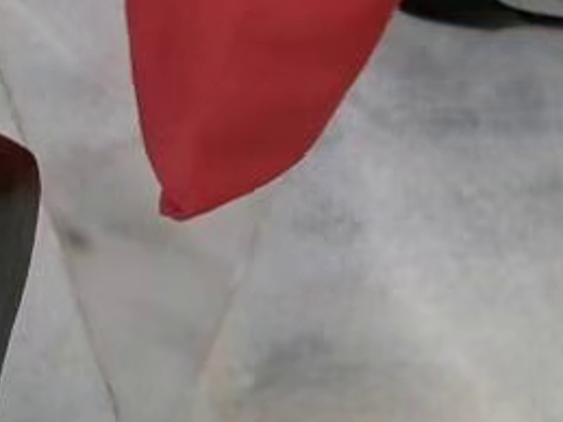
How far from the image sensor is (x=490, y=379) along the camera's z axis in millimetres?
699

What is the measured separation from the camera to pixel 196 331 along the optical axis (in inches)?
28.90

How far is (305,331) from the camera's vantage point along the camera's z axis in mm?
718

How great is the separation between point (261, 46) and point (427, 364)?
574 millimetres

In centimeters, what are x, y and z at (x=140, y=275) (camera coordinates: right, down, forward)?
(-11.7, 5.1, 73.1)

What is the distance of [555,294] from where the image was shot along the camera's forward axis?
0.674m

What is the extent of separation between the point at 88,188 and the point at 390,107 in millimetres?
255

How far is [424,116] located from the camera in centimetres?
65.8

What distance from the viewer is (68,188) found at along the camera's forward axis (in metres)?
0.726

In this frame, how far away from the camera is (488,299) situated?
26.93 inches

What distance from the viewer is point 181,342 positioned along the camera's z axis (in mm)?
739

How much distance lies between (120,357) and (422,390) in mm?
249

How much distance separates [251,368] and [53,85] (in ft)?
0.922

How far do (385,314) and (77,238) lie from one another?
10.20 inches

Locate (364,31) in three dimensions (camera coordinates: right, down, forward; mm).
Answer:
(16, -35, 170)

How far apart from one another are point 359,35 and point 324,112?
0.020 meters

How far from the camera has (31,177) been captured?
0.102m

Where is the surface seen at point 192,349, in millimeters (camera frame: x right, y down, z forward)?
(-74, 112, 739)

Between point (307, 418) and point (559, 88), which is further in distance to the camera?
point (307, 418)
